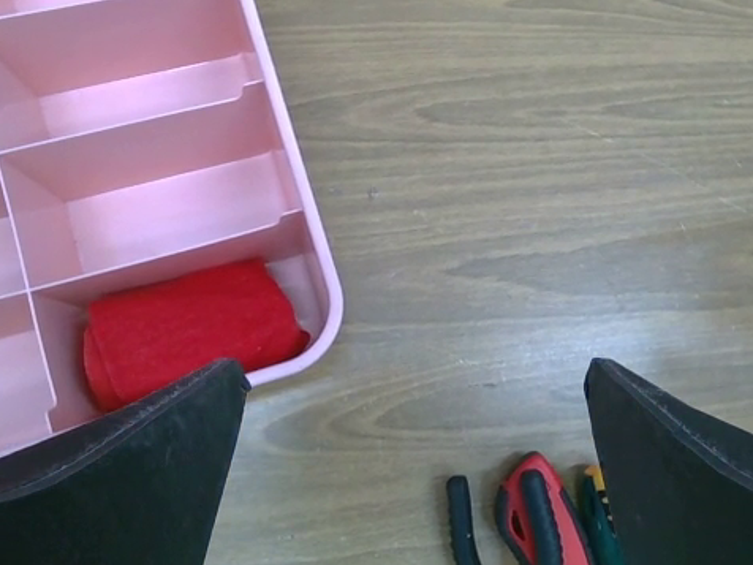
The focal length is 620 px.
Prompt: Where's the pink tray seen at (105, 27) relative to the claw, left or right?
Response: The pink tray? left.

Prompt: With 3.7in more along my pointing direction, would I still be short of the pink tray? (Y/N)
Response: Y

